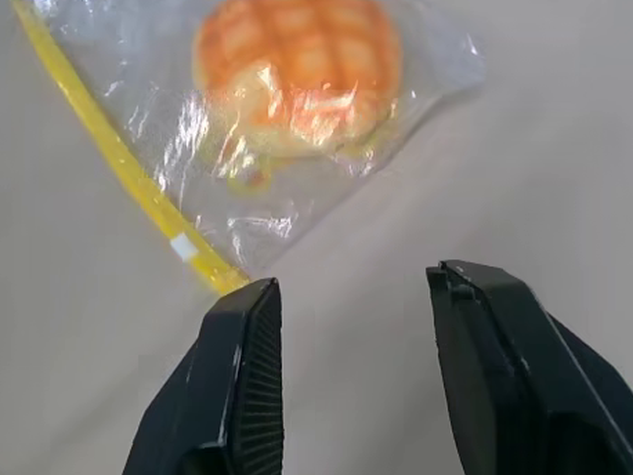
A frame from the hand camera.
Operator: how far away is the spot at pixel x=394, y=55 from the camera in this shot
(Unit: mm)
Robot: approximately 229 millimeters
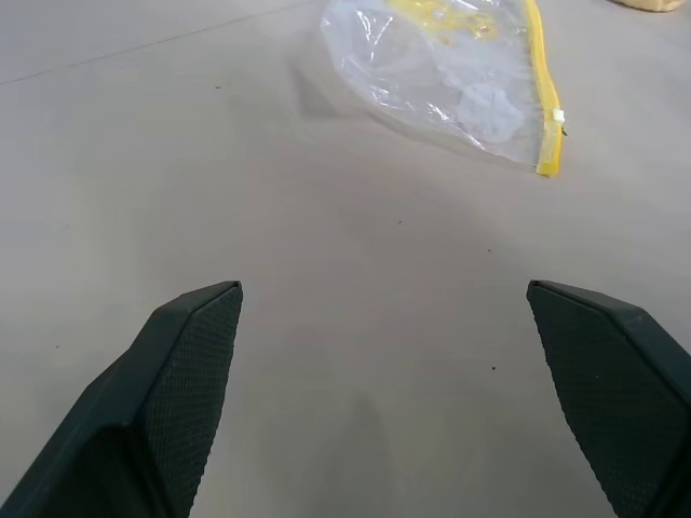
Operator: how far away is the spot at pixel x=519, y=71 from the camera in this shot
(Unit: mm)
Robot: approximately 285 millimeters
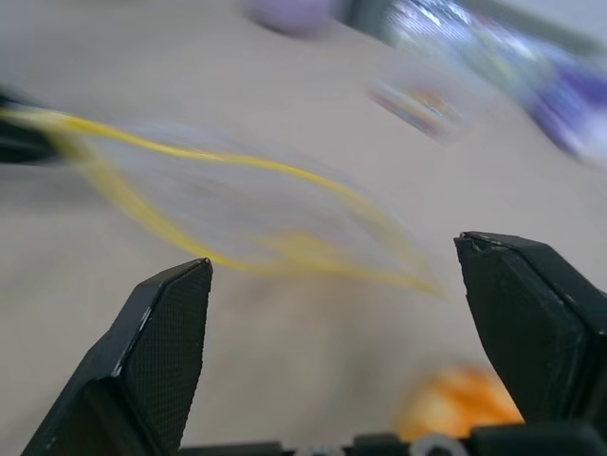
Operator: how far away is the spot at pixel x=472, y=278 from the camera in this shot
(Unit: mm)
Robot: approximately 93 millimeters
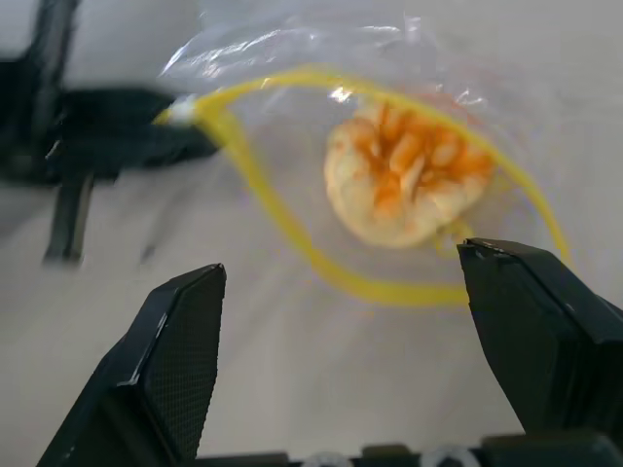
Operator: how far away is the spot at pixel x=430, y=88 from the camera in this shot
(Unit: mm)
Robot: approximately 227 millimeters
